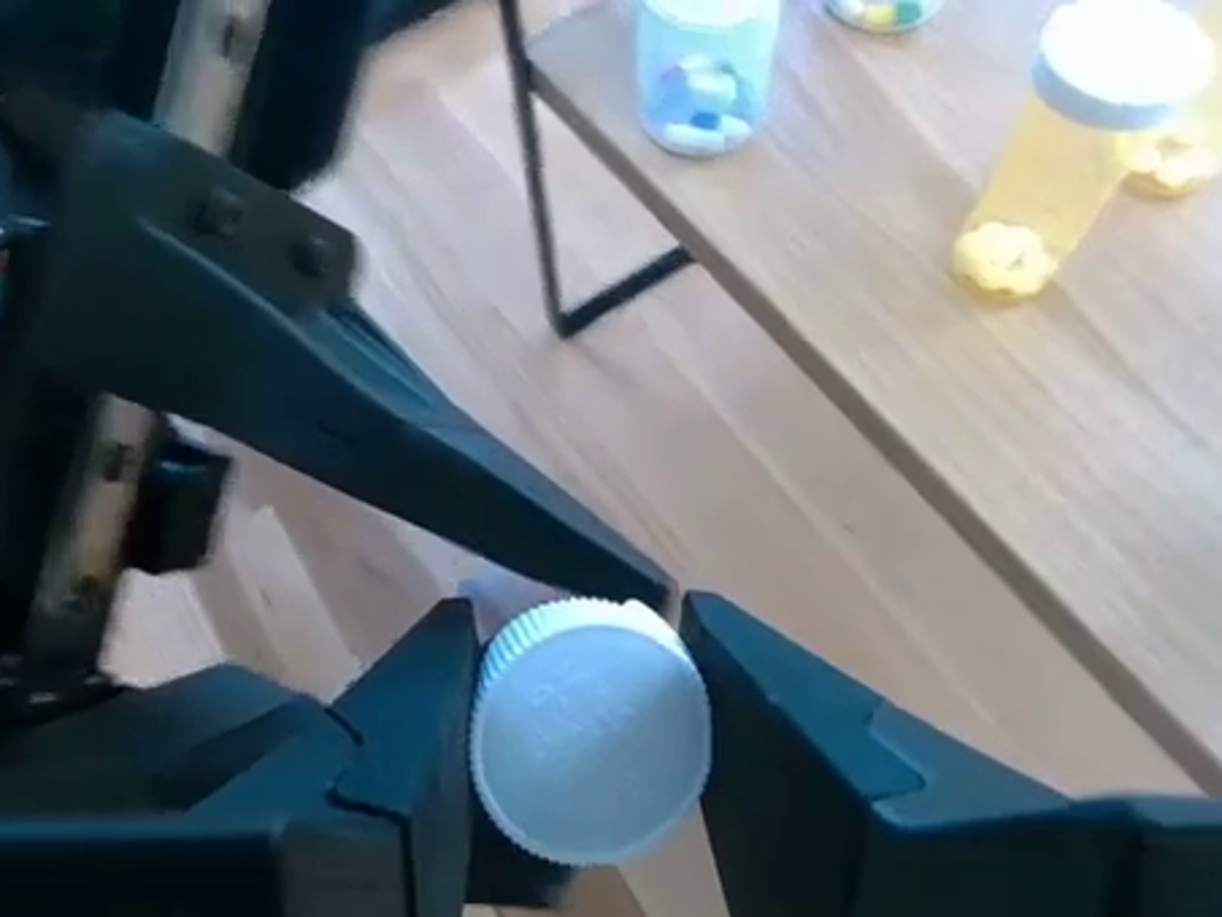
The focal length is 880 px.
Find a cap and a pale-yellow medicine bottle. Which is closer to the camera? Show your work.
Cap: at (588, 712), depth ≈ 8.9 cm
Pale-yellow medicine bottle: at (1123, 50), depth ≈ 15.5 cm
Comparison: 8.9 < 15.5
Answer: cap
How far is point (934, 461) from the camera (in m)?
0.191
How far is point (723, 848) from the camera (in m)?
0.086
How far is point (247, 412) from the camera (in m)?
0.121
